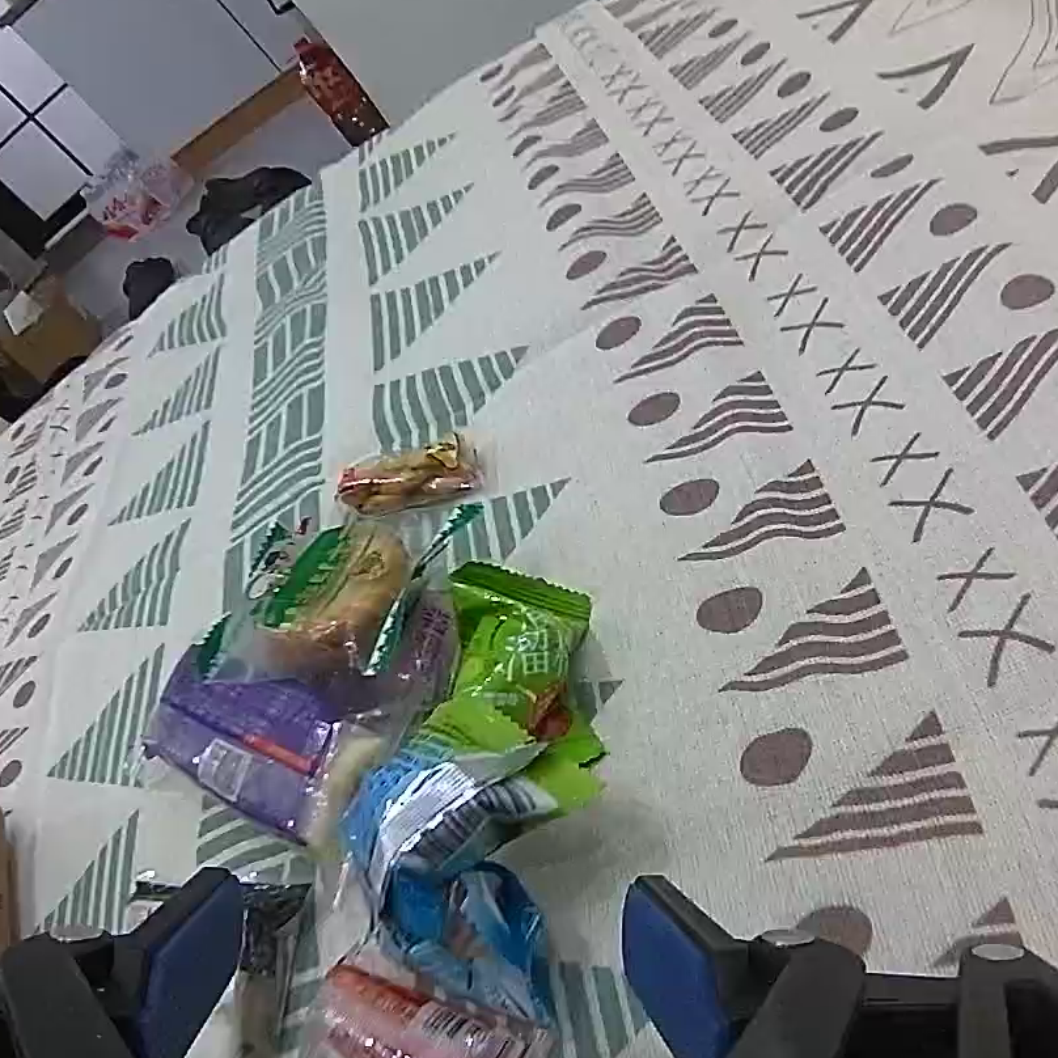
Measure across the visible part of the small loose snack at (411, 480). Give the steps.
Actual size ≈ 5.3 cm
Edge pixels: (339, 501), (478, 461)
Size in pixels = √((478 - 339)² + (501 - 461)²) = 145 px
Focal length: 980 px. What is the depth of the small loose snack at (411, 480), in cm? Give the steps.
Depth = focal length · actual size / size in pixels = 980 · 5.3 / 145 = 35.8 cm
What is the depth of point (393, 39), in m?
1.39
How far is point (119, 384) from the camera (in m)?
0.63
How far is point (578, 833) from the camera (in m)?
0.23
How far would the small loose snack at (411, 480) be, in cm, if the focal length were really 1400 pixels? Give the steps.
Depth = focal length · actual size / size in pixels = 1400 · 5.3 / 145 = 51.2 cm
